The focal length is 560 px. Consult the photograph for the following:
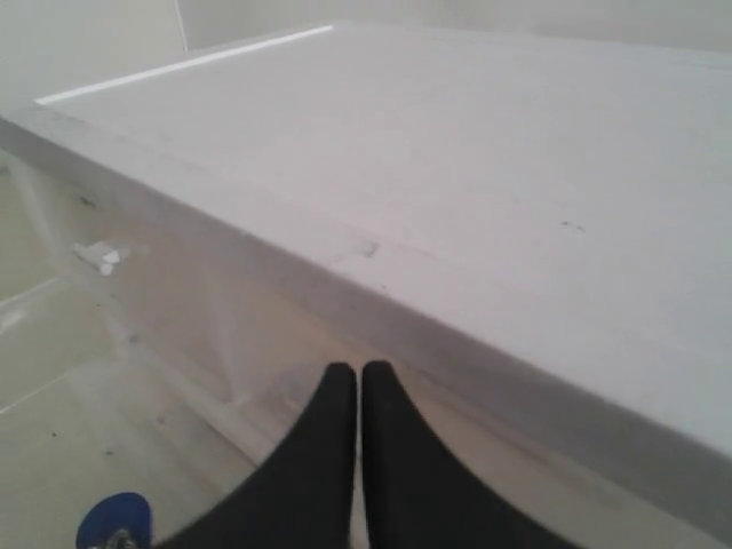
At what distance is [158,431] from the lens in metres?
0.402

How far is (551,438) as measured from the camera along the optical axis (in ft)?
0.372

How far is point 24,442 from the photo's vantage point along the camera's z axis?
0.399 meters

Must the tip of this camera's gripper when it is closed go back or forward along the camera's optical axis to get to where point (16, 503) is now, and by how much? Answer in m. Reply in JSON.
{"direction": "forward", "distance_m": 0.237}

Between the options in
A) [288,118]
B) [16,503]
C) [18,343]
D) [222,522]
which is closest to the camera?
[222,522]

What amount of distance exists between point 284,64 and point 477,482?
0.288 meters

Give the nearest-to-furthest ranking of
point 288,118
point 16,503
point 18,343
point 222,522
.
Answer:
point 222,522 < point 288,118 < point 16,503 < point 18,343

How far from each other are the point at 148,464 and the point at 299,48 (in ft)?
0.949

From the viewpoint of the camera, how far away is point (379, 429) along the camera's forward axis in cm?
8.8

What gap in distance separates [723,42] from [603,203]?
0.337m

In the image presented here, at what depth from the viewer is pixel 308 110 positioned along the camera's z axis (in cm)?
25.4

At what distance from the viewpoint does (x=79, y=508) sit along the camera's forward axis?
352mm

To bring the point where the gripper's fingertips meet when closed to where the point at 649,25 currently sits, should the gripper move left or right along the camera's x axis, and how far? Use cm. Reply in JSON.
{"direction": "right", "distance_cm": 22.3}

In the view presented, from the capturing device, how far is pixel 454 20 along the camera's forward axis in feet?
1.858

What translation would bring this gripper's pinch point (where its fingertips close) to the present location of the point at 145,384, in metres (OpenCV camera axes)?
(-0.170, 0.075, 0.322)

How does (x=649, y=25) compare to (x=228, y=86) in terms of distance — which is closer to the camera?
(x=228, y=86)

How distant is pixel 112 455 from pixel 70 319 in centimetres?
18.4

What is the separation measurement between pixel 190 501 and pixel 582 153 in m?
0.306

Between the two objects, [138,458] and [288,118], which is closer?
[288,118]

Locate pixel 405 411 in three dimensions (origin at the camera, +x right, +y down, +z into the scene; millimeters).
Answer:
(7, 27, 93)

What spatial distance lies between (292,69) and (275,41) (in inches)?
2.59

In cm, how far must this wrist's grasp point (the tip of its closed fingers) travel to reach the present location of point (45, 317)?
50.2

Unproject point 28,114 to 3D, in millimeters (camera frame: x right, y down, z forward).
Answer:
(-146, -58, 247)

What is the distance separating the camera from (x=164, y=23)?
35.70 inches

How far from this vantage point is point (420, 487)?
72mm

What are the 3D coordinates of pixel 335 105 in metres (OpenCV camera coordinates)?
(-0.013, -0.065, 0.258)

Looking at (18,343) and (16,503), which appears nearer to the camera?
(16,503)
